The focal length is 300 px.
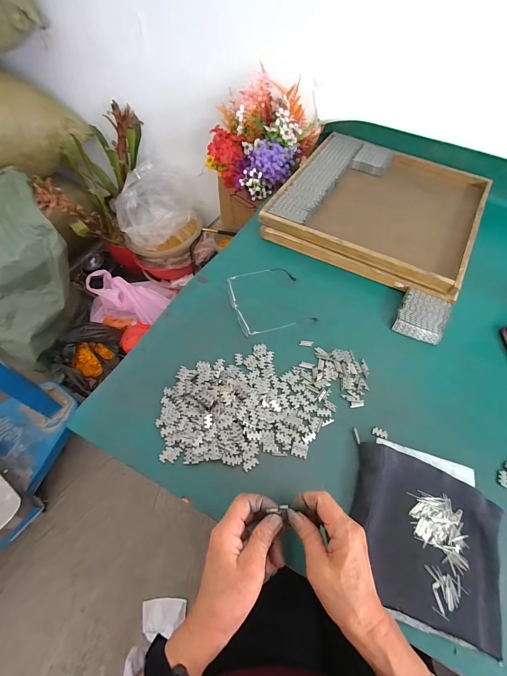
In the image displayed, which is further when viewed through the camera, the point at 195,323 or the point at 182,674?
the point at 195,323

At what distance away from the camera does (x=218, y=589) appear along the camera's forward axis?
0.272m

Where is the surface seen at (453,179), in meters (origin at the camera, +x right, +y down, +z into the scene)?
(0.473, -0.372, 0.744)

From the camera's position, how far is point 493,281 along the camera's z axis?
628 mm

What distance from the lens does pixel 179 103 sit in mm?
997

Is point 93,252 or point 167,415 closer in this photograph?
point 167,415

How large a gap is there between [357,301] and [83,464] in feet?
3.229

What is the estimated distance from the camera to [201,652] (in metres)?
0.252

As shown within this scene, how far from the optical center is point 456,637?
0.318m

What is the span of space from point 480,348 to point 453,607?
39.0 cm

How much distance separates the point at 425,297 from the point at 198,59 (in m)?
0.952

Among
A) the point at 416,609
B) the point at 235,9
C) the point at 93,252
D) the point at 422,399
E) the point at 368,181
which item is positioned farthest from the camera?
the point at 93,252

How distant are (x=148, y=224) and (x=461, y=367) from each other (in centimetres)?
99.2

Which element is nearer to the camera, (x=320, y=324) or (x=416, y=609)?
(x=416, y=609)

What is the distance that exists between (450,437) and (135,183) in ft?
3.831

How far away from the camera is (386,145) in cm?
77.9

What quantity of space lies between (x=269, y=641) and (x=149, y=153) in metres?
1.376

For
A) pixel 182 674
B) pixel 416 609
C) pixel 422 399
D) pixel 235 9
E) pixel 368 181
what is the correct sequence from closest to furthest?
pixel 182 674, pixel 416 609, pixel 422 399, pixel 368 181, pixel 235 9

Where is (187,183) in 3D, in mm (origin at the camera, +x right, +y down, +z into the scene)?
(-241, -559, 1135)

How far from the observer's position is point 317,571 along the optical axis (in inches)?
11.03

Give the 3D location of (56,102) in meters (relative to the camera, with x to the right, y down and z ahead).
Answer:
(-0.688, -0.817, 1.100)

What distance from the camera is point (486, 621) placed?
1.069 ft

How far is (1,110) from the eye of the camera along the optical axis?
1.015m
